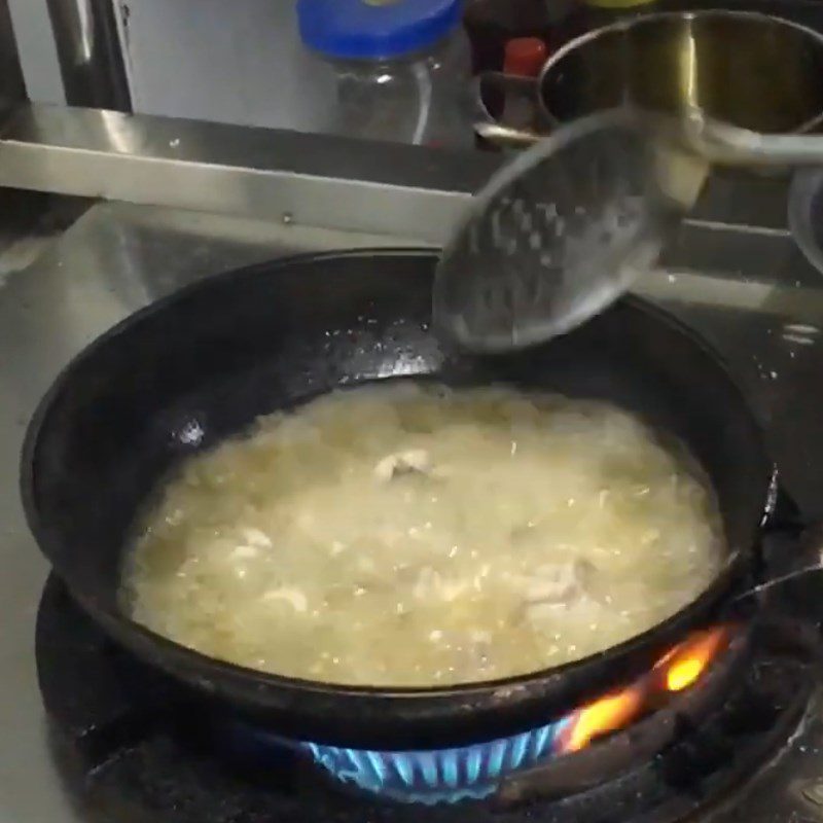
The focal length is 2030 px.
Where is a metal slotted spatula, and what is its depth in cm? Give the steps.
Location: (563, 231)
Edge pixels: (439, 332), (678, 137)
Span in pixels = √((678 - 439)² + (332 - 137)²) = 308 px
Real span ≈ 12.6 cm
Depth = focal length · real span / span in pixels = 2030 · 12.6 / 308 = 83.0 cm
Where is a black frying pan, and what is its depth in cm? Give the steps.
Location: (305, 359)
Edge pixels: (27, 441), (767, 482)
Span in pixels = √((767 - 27)² + (482 - 441)²) = 741 px
Real span ≈ 32.4 cm
Depth = focal length · real span / span in pixels = 2030 · 32.4 / 741 = 88.8 cm
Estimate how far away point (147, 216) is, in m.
1.057
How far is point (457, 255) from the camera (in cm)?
83.8
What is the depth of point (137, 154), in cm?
104.4
